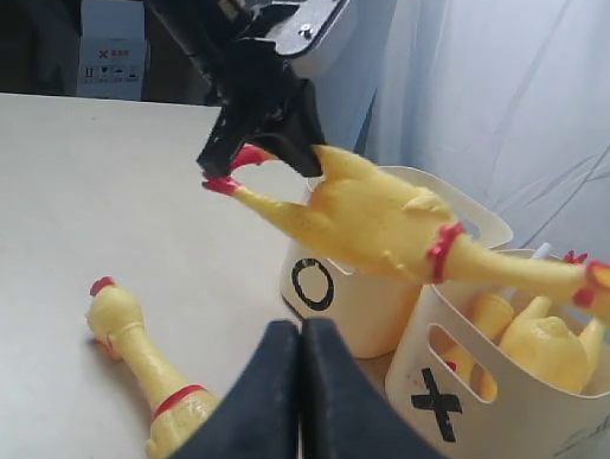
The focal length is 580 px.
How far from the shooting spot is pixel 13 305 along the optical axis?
0.543 m

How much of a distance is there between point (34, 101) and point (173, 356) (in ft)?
1.892

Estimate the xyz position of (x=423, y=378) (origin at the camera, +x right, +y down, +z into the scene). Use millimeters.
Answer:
(107, 135, 539)

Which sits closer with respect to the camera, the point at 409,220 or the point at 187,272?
the point at 409,220

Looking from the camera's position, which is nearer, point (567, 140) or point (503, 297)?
point (503, 297)

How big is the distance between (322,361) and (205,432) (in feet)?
0.084

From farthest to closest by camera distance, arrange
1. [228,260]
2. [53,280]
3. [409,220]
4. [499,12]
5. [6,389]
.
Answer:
[499,12] → [228,260] → [53,280] → [6,389] → [409,220]

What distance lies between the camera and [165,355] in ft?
1.801

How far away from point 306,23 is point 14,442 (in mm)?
359

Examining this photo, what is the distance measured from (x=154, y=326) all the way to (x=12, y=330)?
0.406 feet

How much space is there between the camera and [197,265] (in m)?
0.685

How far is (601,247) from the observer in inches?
32.96

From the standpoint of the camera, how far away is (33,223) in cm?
65.4

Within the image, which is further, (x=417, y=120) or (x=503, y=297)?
(x=417, y=120)

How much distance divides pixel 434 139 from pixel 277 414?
1.039 meters

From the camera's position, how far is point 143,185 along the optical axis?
801 millimetres

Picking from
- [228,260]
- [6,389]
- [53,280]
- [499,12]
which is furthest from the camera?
[499,12]

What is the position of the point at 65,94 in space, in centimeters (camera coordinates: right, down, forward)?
(-71.3, -40.3, 173.0)

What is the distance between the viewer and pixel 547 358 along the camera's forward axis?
552mm

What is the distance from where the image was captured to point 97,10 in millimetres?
1610

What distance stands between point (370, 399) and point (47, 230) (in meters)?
0.639

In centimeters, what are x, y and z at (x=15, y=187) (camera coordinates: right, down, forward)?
(-34.7, -5.0, 70.1)

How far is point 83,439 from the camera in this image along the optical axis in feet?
1.482
